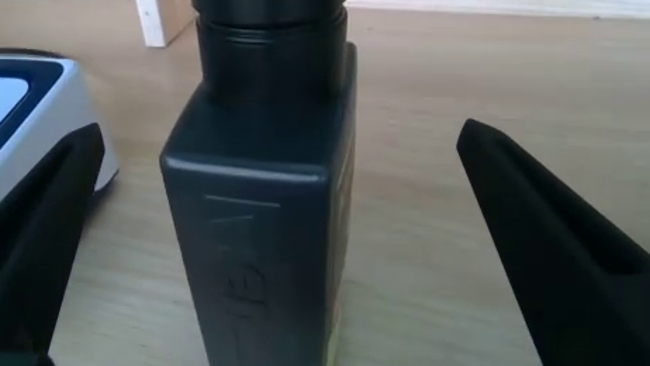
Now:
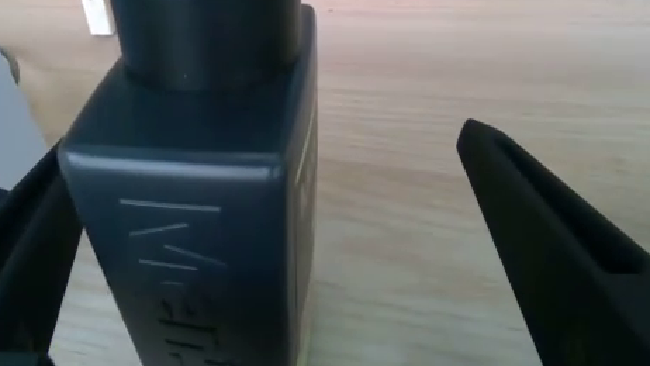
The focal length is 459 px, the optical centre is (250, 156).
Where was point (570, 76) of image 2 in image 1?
[603, 100]
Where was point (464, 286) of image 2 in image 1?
[484, 292]
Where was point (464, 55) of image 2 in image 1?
[499, 76]
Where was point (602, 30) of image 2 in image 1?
[640, 54]
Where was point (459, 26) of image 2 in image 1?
[495, 46]
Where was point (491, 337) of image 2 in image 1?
[506, 339]
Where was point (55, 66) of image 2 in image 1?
[114, 74]
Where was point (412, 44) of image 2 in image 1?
[448, 63]
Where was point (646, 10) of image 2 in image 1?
out of view
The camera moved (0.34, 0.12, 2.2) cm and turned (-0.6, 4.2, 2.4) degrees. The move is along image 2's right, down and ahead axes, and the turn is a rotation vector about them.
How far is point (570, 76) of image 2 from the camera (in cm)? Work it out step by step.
Same point in image 1: (603, 100)
Lens distortion: small
Without the rotation = (603, 100) rotated by (0.6, -4.2, -2.4) degrees = (550, 85)
Shift in x = 550 - 570 = -20 px
Pixels from centre = 550 - 250 = 300 px
Depth = (focal length * move right - pixels from centre * move ahead) / shift = (459 * 0.34 - 300 * 2.2) / (-20) = (156.06 - 660) / (-20) = -503.94 / (-20) = 25.2 cm
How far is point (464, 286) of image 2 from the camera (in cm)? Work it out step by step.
Same point in image 1: (484, 292)
Lens distortion: small
Without the rotation = (484, 292) rotated by (0.6, -4.2, -2.4) degrees = (448, 273)
Shift in x = 448 - 464 = -16 px
Pixels from centre = 448 - 250 = 198 px
Depth = (focal length * move right - pixels from centre * move ahead) / shift = (459 * 0.34 - 198 * 2.2) / (-16) = (156.06 - 435.6) / (-16) = -279.54 / (-16) = 17.5 cm
